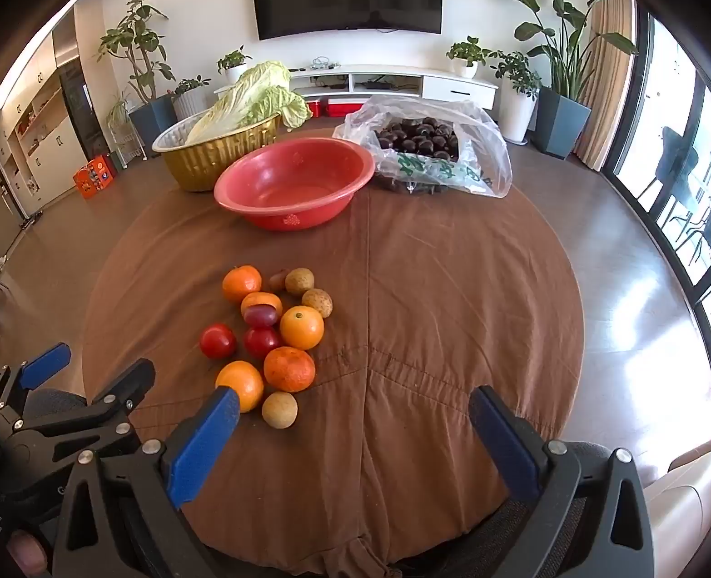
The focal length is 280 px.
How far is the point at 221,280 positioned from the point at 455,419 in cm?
26.0

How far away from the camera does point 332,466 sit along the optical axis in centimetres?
16.3

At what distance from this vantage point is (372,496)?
14.9cm

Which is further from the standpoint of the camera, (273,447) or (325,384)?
(325,384)

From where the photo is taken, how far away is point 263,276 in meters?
0.28

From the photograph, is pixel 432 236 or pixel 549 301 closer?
pixel 549 301

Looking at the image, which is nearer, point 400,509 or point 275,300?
point 400,509

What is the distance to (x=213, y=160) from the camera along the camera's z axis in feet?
1.14

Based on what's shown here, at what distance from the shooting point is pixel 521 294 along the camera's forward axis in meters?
0.25

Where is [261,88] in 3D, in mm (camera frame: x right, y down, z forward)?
(-140, -308, 327)

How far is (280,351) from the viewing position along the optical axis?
0.19m

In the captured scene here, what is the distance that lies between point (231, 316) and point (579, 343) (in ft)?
1.15

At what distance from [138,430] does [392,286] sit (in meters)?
0.28

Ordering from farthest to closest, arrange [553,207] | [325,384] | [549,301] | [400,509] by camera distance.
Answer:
[553,207], [549,301], [325,384], [400,509]

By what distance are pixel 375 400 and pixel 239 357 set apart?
119mm

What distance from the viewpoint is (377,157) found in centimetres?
32.6

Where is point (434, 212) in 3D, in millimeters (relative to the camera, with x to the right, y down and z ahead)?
(100, -98, 337)

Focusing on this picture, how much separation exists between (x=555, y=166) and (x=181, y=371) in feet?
7.74

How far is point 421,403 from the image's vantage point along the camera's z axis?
0.19m

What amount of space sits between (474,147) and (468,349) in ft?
1.08

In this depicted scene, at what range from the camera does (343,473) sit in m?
0.16

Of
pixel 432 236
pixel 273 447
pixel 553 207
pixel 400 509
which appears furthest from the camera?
pixel 553 207

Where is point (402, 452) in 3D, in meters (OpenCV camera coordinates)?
(0.033, 0.114, 0.170)
